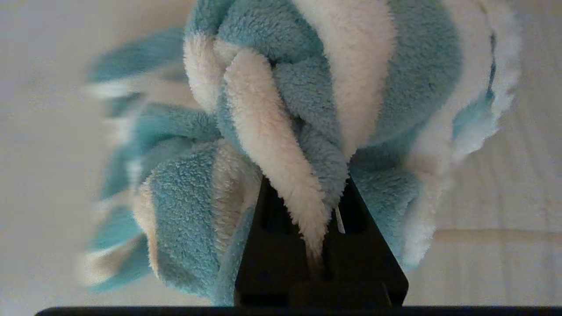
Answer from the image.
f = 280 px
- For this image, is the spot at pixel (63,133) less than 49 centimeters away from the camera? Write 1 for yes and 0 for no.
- 1
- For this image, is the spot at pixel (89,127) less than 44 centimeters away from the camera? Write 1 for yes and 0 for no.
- 1
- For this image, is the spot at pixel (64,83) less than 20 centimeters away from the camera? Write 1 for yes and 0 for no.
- 0
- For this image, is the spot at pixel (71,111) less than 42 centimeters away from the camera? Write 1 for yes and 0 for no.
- 1
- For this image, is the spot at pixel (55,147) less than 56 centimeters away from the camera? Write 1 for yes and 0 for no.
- 1
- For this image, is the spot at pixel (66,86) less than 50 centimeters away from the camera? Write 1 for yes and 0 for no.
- 1
